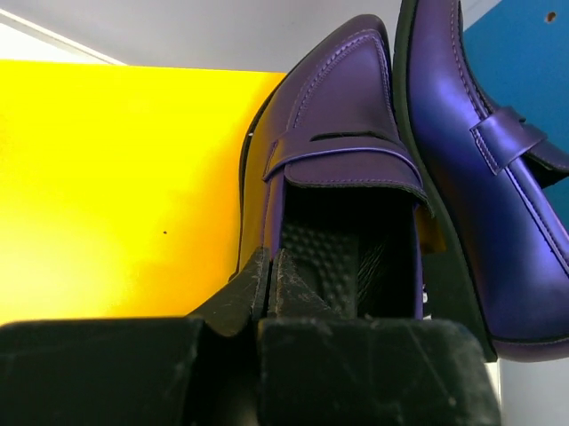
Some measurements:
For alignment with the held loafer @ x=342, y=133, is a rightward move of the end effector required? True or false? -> True.
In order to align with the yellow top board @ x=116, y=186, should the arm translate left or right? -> Left.
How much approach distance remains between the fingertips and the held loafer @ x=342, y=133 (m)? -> 0.076m.
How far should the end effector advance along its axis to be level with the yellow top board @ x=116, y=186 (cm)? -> 6.2cm.
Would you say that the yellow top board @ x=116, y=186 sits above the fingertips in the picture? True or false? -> True.
